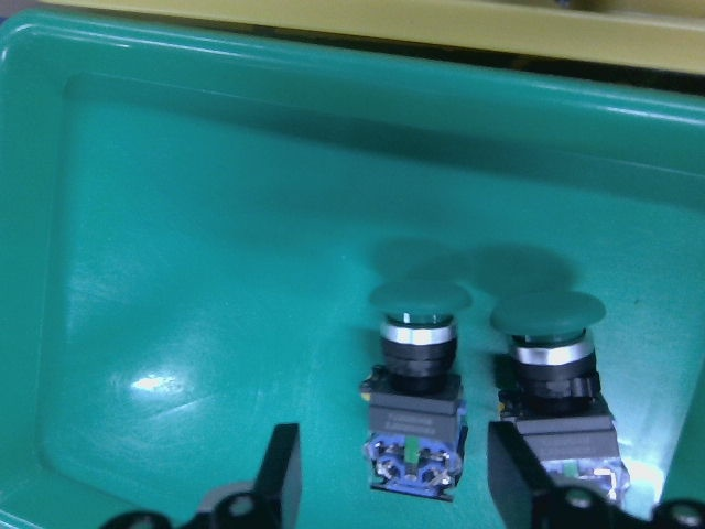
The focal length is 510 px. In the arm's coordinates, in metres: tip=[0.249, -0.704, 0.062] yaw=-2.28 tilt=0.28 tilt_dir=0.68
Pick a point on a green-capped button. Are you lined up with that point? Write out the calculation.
Green-capped button: at (556, 314)
Spot straight below the gripper: (405, 423)
Gap right in the picture ≈ 0.052 m
Gap up in the picture ≈ 0.038 m
Picture right, in the arm's axes = (cos(yaw), sin(yaw)) = (cos(-2.28), sin(-2.28)) = (-0.651, -0.759)
Picture up, in the arm's axes = (-sin(yaw), cos(yaw)) = (0.759, -0.651)
Move = gap right · picture right + gap up · picture up = 0.052 · (-0.651, -0.759) + 0.038 · (0.759, -0.651) = (-0.005, -0.064) m
New position = tip + move = (0.249, -0.704) + (-0.005, -0.064) = (0.244, -0.768) m
Length of the move = √((-0.005)² + (-0.064)²) = 0.064 m
Lined up (within 0.02 m)? 0.064 ≥ 0.02, so no
